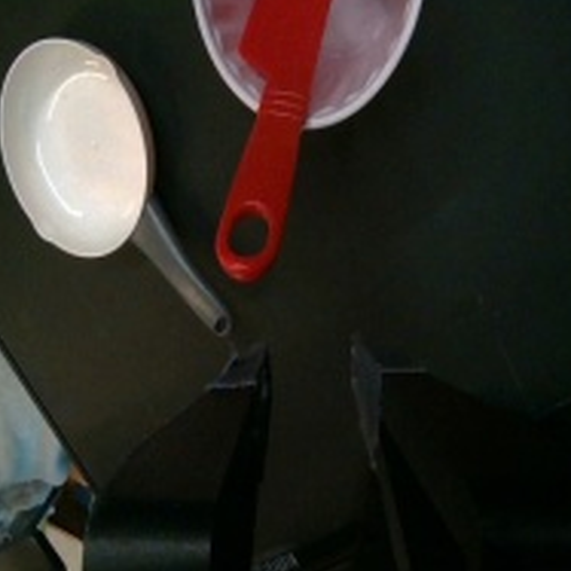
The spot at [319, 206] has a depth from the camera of 347 mm.
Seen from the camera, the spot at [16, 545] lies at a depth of 648 mm.
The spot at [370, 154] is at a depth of 328 mm.
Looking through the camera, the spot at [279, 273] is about 369 mm away.
